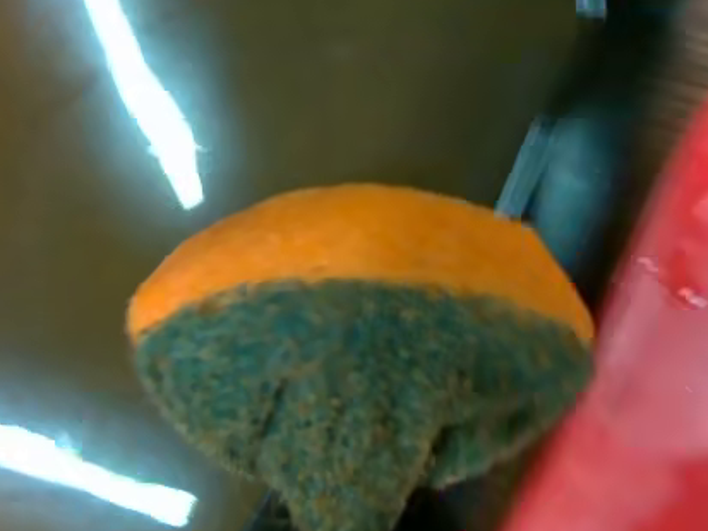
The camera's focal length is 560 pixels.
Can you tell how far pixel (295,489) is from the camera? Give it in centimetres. 7.0 cm.
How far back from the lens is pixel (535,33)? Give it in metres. Roughly 0.142 m from the viewpoint.
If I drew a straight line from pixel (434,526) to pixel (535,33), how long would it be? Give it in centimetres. It's about 12.5 cm.
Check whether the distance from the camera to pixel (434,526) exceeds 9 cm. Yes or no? no
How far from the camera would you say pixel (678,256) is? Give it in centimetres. It's 14.6 cm away.
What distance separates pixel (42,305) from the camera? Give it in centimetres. Close to 15.6 cm.
